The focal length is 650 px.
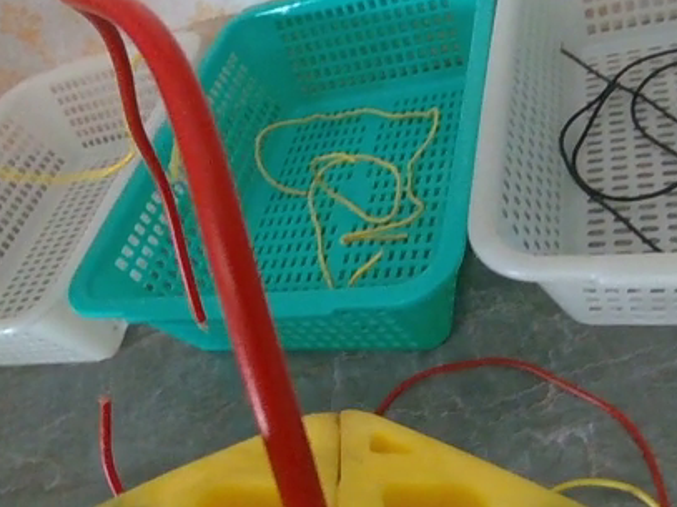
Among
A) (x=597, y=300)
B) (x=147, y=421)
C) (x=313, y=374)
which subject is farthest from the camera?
(x=147, y=421)

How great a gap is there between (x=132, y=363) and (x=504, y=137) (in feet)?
1.090

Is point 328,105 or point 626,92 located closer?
point 626,92

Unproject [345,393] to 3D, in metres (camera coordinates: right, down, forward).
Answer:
(0.004, 0.088, 0.424)

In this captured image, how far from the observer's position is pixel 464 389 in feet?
1.295

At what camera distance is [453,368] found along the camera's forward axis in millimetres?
405

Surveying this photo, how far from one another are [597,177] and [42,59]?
0.599 m

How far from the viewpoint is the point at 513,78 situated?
0.403 meters

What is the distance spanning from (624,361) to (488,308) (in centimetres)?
8.8

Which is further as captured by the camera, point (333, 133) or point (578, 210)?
point (333, 133)

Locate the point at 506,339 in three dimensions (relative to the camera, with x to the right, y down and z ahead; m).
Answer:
(0.103, 0.052, 0.404)

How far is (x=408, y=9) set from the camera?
55.6 centimetres

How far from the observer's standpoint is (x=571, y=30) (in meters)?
0.525

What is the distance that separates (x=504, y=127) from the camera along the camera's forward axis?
0.375m

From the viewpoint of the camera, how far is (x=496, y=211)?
1.097ft

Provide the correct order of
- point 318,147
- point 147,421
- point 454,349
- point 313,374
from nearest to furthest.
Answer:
point 454,349 < point 313,374 < point 147,421 < point 318,147

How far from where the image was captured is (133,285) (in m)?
0.459

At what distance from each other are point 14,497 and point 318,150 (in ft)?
1.188

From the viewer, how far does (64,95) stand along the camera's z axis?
708 mm

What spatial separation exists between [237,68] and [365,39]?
0.122 meters

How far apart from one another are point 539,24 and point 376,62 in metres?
0.167

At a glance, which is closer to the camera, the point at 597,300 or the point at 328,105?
the point at 597,300

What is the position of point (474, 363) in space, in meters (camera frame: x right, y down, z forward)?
(0.083, 0.066, 0.401)
